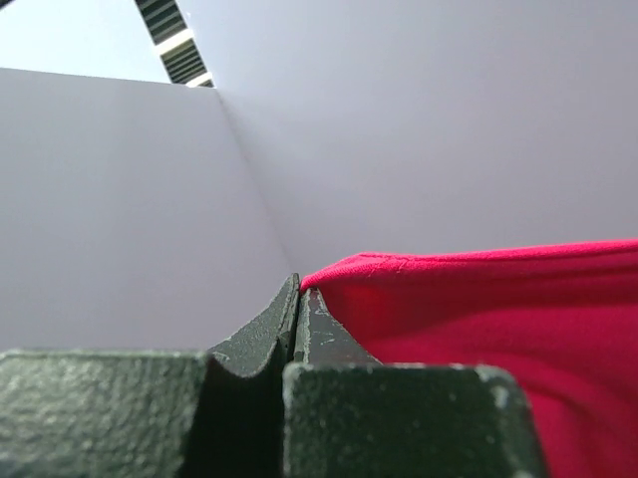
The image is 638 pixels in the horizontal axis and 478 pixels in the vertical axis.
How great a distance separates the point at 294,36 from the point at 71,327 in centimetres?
51.4

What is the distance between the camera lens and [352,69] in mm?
609

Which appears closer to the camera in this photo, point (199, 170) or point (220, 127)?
point (199, 170)

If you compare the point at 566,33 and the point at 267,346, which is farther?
the point at 566,33

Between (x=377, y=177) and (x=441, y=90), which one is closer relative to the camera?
(x=441, y=90)

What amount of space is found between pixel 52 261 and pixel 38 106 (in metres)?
0.165

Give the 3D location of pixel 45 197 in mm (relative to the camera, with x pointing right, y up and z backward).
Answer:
(-273, 44, -386)

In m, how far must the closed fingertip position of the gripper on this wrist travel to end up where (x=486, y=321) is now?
0.073

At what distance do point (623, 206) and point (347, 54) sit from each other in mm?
477

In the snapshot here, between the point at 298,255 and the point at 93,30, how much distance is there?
0.520 metres

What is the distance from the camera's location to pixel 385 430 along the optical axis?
0.030 meters

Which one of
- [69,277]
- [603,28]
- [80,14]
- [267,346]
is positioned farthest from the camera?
[80,14]

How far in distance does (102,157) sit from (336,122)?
35.6 cm

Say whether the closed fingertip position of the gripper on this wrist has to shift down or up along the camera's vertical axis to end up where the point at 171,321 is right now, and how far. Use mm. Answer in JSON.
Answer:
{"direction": "down", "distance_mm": 82}

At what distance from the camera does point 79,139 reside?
43.2 cm

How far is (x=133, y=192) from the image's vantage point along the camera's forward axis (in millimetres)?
480

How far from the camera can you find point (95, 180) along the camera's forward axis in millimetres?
439

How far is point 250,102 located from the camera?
2.198 ft

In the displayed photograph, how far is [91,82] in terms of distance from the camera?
18.28 inches

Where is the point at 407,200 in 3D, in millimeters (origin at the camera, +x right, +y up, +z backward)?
(152, 69, -661)

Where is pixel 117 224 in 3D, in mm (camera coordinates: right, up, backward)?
(-232, 20, -450)

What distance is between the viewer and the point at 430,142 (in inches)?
24.35

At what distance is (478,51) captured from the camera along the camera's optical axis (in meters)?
0.557

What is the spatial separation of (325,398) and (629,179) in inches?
27.85

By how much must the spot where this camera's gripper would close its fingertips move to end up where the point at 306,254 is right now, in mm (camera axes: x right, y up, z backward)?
(-15, -7, -600)

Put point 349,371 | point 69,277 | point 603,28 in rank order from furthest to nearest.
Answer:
1. point 603,28
2. point 69,277
3. point 349,371

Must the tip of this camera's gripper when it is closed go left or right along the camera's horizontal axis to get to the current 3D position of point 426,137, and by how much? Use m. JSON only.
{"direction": "right", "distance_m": 0.178}
